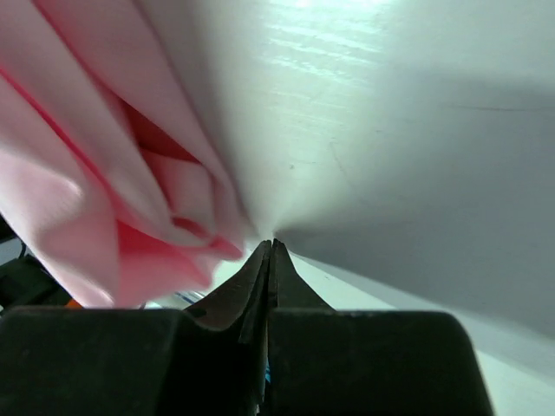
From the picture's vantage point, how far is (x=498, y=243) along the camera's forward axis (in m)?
0.08

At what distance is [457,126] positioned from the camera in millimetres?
62

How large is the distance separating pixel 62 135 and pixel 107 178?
0.02 metres

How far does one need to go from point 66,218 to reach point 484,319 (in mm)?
131

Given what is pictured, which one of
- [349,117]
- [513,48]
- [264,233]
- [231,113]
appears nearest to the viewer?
[513,48]

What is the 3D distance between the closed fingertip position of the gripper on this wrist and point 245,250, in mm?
26

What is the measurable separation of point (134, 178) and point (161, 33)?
1.70 inches

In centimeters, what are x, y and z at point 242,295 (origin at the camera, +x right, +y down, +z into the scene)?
(-1.1, 2.2, 8.6)

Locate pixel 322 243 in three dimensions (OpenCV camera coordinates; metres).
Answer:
(0.014, 0.014, 0.128)

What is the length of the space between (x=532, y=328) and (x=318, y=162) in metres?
0.08

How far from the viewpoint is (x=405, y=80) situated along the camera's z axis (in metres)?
0.06

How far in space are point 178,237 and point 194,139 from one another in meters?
0.04

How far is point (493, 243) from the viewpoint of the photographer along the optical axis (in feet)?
0.26

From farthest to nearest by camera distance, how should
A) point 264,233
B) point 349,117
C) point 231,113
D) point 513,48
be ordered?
point 264,233 → point 231,113 → point 349,117 → point 513,48

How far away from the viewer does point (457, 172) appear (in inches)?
2.74

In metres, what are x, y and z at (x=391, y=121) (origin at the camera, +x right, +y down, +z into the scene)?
(0.022, -0.017, 0.069)

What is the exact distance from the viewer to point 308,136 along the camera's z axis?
0.287 ft

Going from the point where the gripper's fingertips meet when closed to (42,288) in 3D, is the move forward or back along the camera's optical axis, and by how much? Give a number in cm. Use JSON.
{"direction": "forward", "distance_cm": 30.5}

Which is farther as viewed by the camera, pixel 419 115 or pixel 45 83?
pixel 45 83

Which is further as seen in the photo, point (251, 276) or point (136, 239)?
point (136, 239)

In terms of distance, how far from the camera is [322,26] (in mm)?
62

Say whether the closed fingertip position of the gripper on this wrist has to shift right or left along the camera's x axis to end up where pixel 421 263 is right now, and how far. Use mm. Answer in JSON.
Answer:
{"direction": "right", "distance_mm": 46}

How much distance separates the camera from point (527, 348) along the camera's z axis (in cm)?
10.5

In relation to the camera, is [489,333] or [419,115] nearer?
[419,115]

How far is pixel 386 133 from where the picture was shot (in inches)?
2.85

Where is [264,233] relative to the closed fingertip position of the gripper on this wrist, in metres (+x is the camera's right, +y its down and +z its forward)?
(-0.004, -0.006, 0.003)

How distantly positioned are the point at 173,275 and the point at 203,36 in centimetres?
9.5
